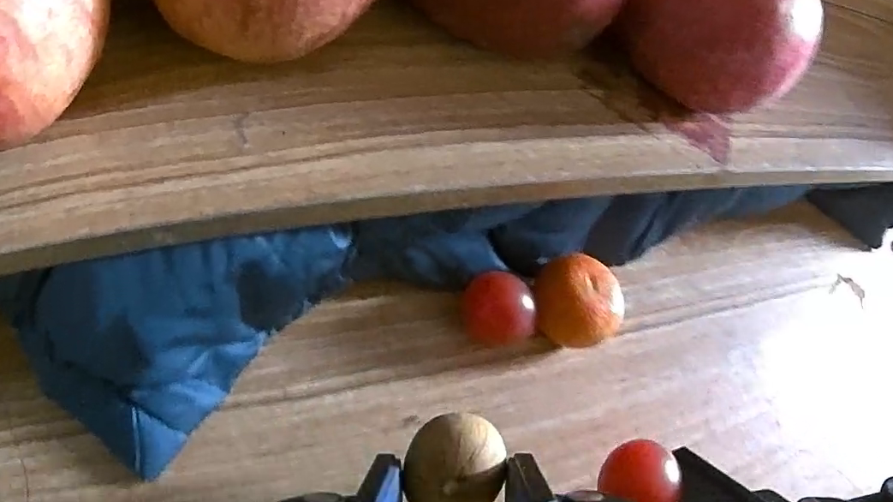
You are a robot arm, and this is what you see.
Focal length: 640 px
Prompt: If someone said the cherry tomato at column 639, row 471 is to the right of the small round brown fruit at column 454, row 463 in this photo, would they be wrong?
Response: no

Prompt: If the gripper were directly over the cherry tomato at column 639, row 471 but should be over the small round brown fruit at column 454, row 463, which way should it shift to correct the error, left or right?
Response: left

